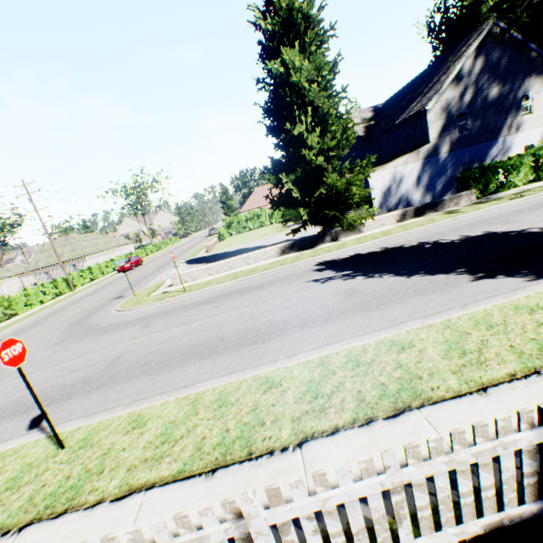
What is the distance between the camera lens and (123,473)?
13.8ft

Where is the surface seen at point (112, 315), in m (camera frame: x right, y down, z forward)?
(-8.59, 2.36, 14.66)

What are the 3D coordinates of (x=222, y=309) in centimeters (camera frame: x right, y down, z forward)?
(-193, 149, 1073)

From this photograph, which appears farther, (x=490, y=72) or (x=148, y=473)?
(x=490, y=72)

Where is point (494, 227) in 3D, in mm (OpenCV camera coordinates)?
(9363, -1837, 11414)

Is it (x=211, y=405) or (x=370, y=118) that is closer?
(x=211, y=405)

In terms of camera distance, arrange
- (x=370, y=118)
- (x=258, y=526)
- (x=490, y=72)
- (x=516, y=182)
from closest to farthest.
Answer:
(x=258, y=526) < (x=516, y=182) < (x=490, y=72) < (x=370, y=118)

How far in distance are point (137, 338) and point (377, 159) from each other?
2774 centimetres

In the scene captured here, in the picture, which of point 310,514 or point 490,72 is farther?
point 490,72

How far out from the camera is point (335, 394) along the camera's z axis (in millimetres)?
4570

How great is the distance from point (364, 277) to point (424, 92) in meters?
20.0

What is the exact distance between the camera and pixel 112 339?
35.3 ft

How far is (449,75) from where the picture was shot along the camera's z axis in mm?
18734

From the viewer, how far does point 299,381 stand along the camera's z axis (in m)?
5.15

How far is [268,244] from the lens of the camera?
24.6 metres

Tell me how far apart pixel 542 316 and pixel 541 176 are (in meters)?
19.8

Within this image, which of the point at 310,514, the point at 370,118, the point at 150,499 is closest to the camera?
the point at 310,514

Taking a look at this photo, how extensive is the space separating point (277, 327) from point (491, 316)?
4.98 meters

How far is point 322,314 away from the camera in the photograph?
7.90m

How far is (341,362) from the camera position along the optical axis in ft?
17.6

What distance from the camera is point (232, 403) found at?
5.06 metres

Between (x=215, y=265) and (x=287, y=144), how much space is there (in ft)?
27.8

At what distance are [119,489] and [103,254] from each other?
199ft
